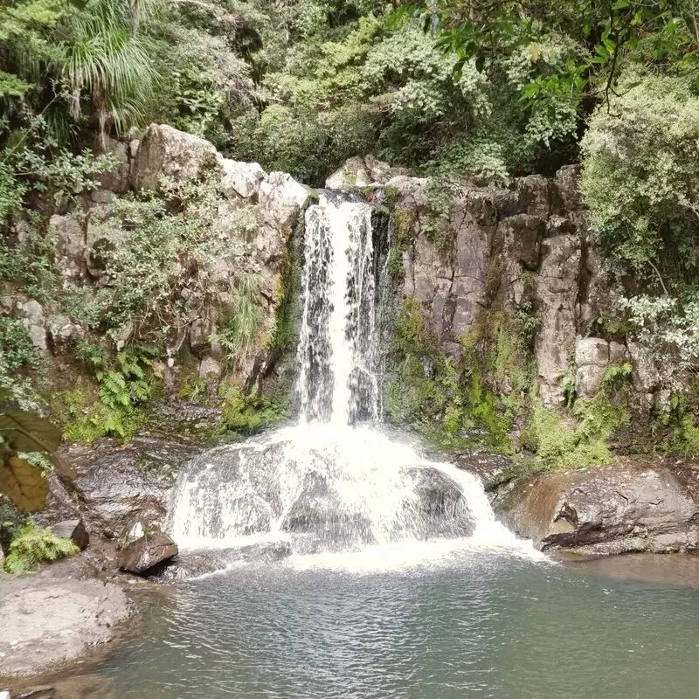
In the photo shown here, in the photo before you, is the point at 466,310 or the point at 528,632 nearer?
the point at 528,632

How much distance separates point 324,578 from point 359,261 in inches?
292

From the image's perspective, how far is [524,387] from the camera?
12727mm

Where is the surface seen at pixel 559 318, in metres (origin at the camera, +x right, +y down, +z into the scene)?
(4.43, -0.65, 12.59)

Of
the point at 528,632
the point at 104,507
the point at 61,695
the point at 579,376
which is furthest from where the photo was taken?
the point at 579,376

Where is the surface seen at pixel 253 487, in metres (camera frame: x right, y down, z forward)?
(-1.61, 2.31, 10.04)

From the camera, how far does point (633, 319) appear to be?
10.9 metres

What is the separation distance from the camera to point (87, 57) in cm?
1122

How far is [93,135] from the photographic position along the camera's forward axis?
39.9 feet

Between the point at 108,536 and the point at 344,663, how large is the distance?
4705 mm

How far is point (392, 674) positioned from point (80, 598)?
145 inches

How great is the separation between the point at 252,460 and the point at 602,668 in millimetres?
6287

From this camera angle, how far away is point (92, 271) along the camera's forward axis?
11.8 meters

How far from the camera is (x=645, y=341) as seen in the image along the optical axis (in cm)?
1158

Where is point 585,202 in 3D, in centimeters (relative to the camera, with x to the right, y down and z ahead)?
(463, -289, 1172)

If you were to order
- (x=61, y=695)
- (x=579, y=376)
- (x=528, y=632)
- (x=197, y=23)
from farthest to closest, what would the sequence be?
(x=197, y=23)
(x=579, y=376)
(x=528, y=632)
(x=61, y=695)

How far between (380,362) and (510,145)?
5.98 metres

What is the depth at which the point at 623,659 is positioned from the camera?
249 inches

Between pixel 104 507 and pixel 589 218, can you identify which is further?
pixel 589 218

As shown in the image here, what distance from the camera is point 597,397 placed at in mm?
11789

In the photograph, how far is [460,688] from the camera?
5789 millimetres

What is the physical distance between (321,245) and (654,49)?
9945mm
